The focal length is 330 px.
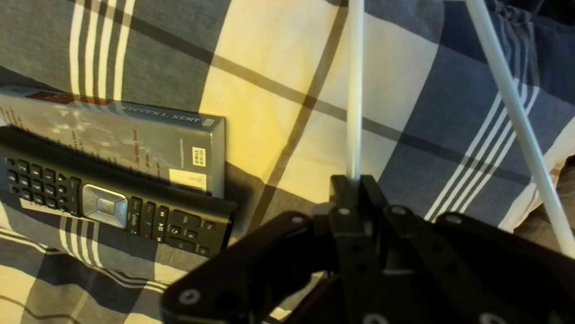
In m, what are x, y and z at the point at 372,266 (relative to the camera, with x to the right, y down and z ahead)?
(0.022, 0.028, 0.089)

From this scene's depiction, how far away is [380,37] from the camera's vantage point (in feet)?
0.814

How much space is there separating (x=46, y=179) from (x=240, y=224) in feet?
0.492

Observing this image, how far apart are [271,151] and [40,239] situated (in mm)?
275

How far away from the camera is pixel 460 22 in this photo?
0.266m

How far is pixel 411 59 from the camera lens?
25.2 cm

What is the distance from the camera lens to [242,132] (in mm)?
260

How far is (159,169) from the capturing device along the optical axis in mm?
252

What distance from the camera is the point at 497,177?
0.970ft

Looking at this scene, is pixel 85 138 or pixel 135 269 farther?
pixel 135 269

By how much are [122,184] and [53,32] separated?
0.117m

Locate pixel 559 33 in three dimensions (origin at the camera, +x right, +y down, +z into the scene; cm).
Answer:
(25.0, -12.1, 30.6)

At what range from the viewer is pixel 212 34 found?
23.4 centimetres

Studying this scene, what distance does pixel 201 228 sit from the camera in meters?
0.245

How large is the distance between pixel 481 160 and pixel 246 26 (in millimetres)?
222

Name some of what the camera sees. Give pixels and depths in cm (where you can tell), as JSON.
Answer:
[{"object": "TV remote", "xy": [115, 195], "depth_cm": 23.9}, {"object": "checkered pillow", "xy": [273, 126], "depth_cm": 25.6}, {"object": "white clothes hanger", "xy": [355, 90]}]

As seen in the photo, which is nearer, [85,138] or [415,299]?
[415,299]

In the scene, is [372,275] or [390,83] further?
[390,83]
